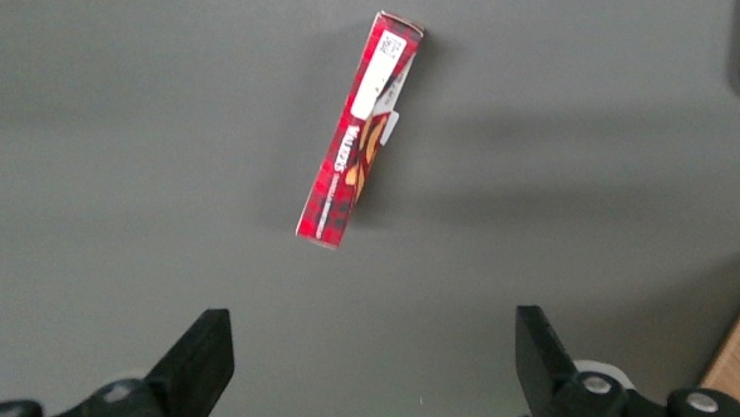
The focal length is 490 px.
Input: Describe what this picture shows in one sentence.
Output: A narrow red and black plaid box with a white label lies on a plain grey surface, with two black gripper fingers reaching in from the bottom of the view.
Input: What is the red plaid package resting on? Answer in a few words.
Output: A plain grey surface
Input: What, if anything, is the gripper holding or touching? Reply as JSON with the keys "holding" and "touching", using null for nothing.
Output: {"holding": null, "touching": null}
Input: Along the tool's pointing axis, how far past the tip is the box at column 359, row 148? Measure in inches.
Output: 10.0 in.
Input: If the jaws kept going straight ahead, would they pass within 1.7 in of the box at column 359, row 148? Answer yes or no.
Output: Yes.
